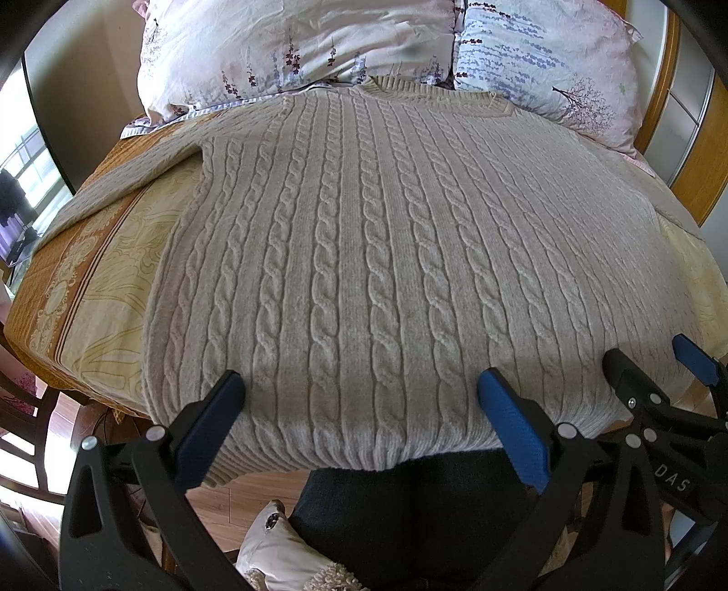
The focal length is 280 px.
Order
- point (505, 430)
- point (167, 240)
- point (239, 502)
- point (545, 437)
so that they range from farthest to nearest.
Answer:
1. point (239, 502)
2. point (167, 240)
3. point (505, 430)
4. point (545, 437)

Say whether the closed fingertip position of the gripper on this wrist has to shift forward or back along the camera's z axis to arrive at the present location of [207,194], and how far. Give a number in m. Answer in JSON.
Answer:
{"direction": "forward", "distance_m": 0.047}

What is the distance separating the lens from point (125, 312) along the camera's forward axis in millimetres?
127

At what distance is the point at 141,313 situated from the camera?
12.8 cm

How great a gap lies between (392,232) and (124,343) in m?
0.171

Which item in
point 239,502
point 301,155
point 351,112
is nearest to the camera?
point 301,155

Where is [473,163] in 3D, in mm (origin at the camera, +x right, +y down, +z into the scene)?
(93, -111, 200)

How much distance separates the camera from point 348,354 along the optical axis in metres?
0.115

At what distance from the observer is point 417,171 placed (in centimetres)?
18.9

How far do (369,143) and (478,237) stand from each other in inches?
5.26

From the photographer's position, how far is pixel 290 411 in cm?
10.3

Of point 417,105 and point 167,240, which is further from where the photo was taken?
point 417,105

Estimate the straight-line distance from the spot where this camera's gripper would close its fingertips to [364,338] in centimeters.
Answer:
2.1

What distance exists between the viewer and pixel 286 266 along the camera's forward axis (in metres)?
0.139

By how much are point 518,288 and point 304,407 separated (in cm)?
11.9

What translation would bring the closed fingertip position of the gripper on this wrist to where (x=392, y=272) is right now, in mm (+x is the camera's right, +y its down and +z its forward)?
(15, -47, 8)

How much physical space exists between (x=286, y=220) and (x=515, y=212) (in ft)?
0.496

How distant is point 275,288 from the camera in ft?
0.434

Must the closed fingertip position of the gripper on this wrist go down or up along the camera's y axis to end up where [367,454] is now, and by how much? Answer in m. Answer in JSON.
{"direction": "down", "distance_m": 0.031}

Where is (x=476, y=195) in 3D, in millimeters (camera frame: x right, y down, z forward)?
(79, -70, 173)

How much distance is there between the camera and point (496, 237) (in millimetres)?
151

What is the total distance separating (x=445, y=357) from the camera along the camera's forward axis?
115 mm

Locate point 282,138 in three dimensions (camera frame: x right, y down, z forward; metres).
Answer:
(-0.073, -0.144, 0.216)

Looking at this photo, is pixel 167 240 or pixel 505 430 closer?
pixel 505 430

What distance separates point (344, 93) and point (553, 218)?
0.296 meters

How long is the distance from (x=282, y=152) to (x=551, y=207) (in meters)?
0.221

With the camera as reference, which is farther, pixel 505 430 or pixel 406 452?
pixel 406 452
